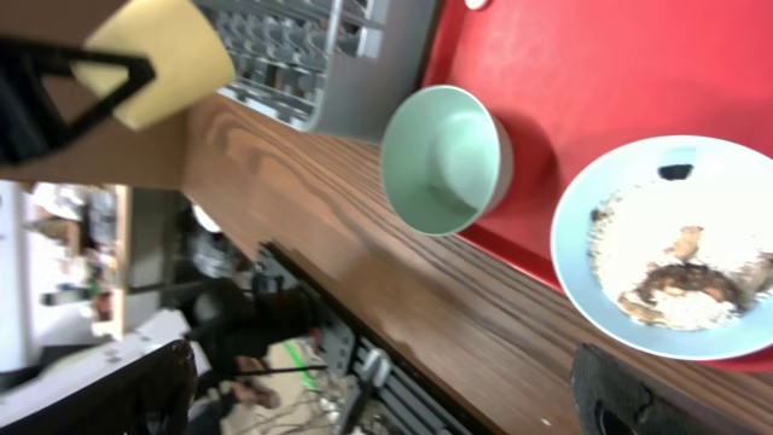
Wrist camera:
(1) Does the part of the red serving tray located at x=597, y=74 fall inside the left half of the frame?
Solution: No.
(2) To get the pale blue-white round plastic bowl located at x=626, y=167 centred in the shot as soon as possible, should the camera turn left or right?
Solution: Right.
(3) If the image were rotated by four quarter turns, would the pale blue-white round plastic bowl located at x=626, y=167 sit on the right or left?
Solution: Right.
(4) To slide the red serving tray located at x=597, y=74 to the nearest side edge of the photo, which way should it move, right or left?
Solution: Right.
